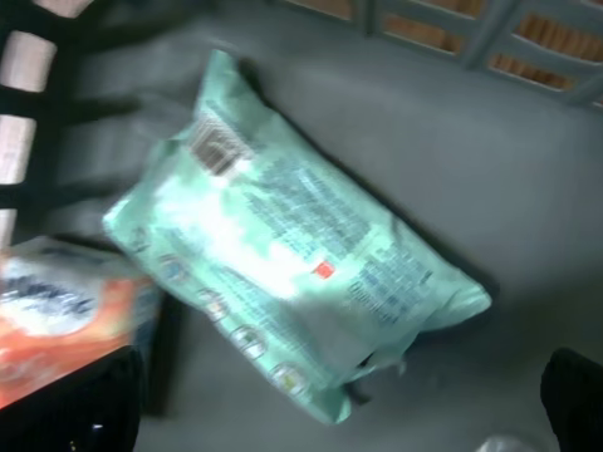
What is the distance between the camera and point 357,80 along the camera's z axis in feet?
0.495

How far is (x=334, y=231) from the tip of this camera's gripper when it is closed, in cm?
5.1

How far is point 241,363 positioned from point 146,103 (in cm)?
11.3

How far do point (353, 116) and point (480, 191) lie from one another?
0.056m

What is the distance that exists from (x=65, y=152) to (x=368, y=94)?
0.406ft

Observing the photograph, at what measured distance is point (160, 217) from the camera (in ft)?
0.482

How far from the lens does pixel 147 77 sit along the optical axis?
16.7 centimetres

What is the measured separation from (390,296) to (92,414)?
3.44 inches

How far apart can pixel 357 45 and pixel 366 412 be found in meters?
0.145

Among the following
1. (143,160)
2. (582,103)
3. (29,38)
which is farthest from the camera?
(143,160)

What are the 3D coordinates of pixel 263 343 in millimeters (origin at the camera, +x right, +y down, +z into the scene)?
(-13, 41, 144)

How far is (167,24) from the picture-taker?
163 millimetres

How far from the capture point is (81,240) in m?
0.180

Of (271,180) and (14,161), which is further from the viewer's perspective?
(14,161)

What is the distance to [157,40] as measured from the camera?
0.540 ft

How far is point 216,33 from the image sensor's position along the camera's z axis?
16.0cm

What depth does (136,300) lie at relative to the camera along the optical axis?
0.156 meters

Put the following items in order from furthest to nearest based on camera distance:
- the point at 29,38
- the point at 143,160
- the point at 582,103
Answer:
the point at 143,160 > the point at 29,38 > the point at 582,103

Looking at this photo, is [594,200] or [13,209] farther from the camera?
[13,209]

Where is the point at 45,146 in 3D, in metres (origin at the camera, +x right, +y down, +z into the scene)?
(-0.099, -0.031, 0.169)

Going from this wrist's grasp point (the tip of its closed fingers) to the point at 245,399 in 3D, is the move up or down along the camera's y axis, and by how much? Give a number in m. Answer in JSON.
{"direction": "down", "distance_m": 0.041}

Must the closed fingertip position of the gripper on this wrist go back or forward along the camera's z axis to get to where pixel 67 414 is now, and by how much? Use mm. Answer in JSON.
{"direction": "back", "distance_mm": 18}

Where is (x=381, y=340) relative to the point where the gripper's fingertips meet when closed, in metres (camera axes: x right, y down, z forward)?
(0.018, 0.005, 0.041)

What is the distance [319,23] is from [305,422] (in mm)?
160

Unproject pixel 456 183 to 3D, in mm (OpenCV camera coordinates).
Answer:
(59, -16, 149)

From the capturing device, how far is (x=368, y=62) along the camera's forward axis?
5.83 inches
